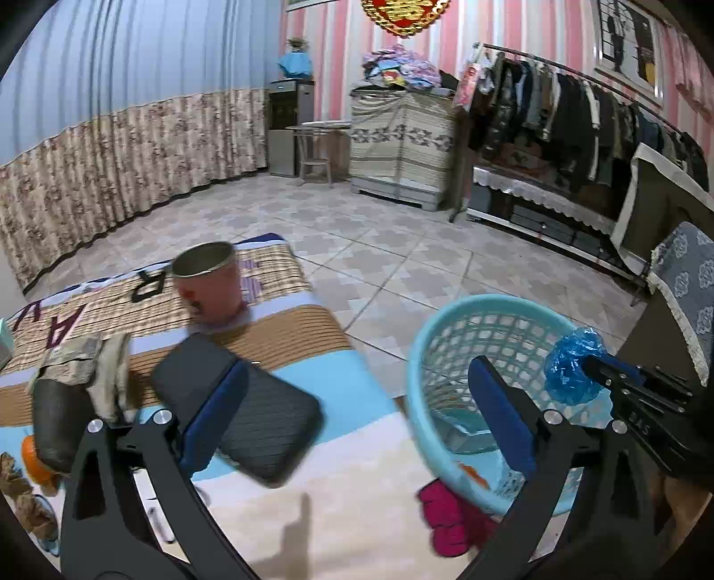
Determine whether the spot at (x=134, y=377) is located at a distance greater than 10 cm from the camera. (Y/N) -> Y.
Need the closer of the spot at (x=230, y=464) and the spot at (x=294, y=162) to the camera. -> The spot at (x=230, y=464).
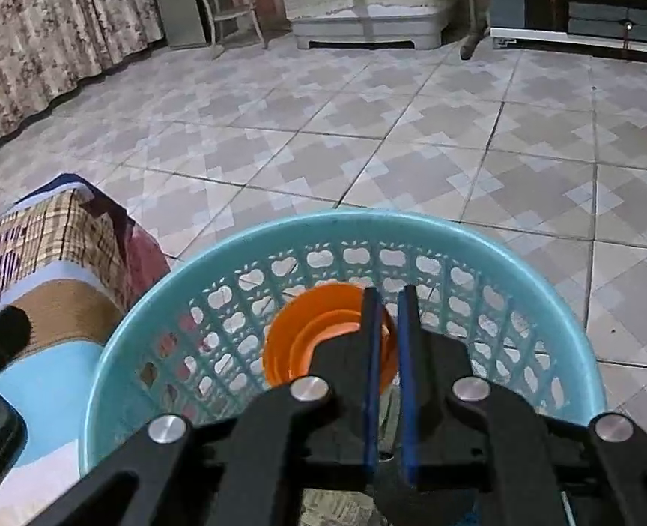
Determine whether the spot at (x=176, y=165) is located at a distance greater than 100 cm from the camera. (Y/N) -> Y.
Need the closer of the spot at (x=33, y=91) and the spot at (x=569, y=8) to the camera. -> The spot at (x=569, y=8).
